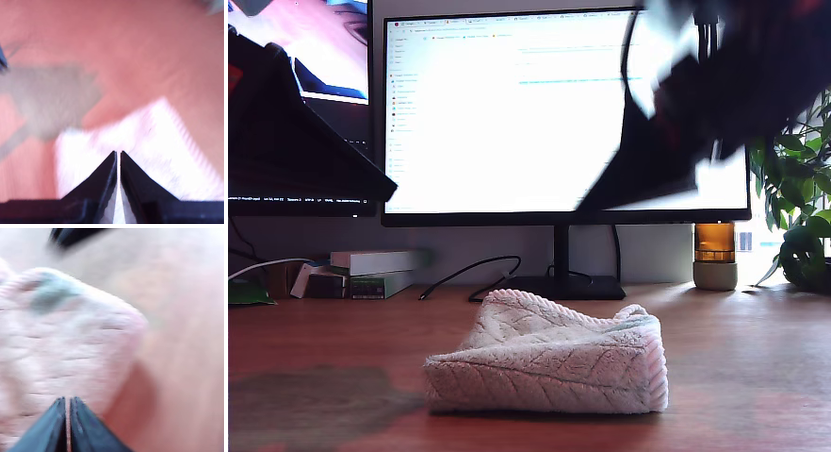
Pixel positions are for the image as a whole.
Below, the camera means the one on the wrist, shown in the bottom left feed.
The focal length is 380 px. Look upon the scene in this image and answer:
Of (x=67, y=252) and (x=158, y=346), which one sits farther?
(x=67, y=252)

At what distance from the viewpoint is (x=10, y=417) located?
0.25 m

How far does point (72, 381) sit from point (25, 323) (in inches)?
2.59

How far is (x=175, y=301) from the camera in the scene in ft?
1.20

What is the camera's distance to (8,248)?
382mm

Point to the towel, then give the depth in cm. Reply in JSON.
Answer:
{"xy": [23, 356], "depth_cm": 28.1}

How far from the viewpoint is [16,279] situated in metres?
0.33

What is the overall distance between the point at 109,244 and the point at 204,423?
21.4cm

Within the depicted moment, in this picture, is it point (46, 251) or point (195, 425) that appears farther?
point (46, 251)

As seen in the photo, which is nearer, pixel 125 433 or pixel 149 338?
pixel 125 433

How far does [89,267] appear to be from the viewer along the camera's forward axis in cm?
38.0

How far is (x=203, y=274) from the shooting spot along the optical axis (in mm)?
399

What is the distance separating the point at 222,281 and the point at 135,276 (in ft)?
0.28

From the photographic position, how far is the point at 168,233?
438mm

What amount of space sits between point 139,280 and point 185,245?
0.277ft

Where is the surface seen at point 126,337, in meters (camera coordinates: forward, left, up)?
(0.306, -0.011, 0.002)

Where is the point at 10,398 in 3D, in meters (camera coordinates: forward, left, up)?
(0.256, 0.069, -0.040)

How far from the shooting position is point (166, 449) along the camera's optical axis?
267 millimetres
